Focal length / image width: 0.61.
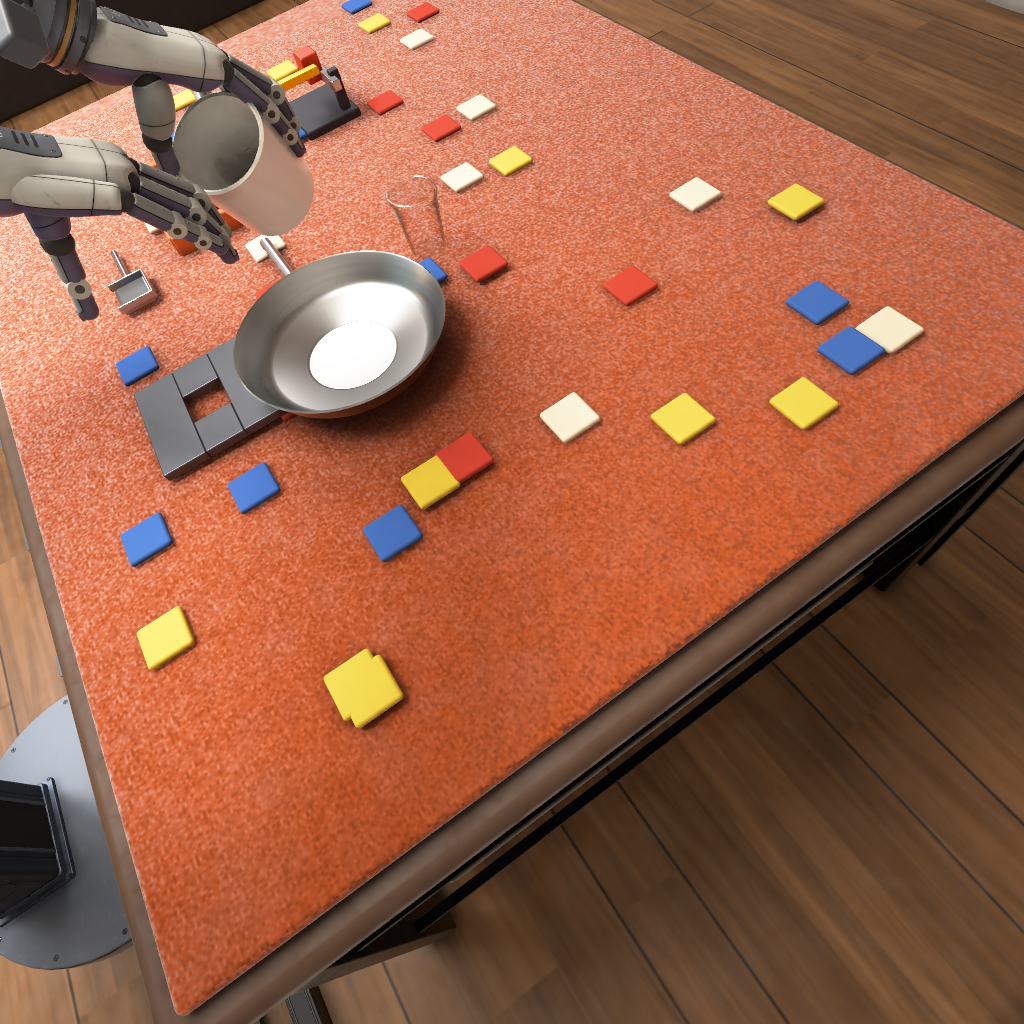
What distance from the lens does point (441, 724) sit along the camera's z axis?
571 mm

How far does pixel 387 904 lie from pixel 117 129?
1.38 meters

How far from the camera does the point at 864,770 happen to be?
3.829 ft

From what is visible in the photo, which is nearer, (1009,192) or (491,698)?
(491,698)

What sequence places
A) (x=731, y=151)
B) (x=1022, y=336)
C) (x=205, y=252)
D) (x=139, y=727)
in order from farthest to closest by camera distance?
(x=205, y=252) > (x=731, y=151) > (x=1022, y=336) > (x=139, y=727)

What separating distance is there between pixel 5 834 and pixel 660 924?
3.445 feet

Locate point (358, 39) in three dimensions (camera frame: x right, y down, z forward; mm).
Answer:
(-292, -899, 1223)

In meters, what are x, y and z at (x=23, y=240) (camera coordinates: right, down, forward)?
(-0.803, -0.446, 1.056)

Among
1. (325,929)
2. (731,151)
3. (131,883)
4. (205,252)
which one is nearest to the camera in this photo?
(325,929)

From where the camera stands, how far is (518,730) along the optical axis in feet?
1.83

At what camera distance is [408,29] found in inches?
47.73

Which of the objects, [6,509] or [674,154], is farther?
[6,509]

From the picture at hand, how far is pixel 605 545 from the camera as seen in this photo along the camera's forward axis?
632 mm

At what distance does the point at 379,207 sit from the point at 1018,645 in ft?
4.57

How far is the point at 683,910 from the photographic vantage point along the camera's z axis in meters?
1.10

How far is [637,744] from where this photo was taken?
4.089 ft

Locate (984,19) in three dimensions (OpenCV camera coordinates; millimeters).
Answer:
(1630, -1699, 2216)

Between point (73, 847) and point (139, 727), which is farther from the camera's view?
point (73, 847)

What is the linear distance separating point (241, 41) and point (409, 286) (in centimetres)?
91.4

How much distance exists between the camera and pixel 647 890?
1127 millimetres

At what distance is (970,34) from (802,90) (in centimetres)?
61.0

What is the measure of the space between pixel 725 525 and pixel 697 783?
2.526ft

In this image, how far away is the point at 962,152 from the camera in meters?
1.91
